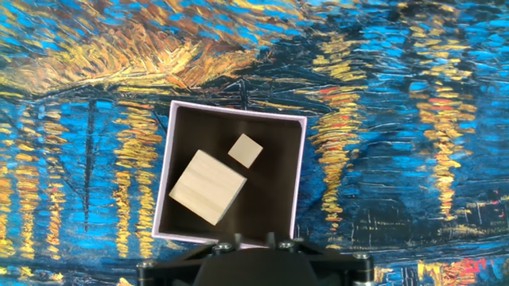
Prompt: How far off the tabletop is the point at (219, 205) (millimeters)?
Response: 57

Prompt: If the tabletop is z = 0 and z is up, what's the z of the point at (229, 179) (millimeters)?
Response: 57

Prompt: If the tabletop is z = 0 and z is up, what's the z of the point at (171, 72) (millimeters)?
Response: 0

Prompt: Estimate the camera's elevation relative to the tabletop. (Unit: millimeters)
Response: 450

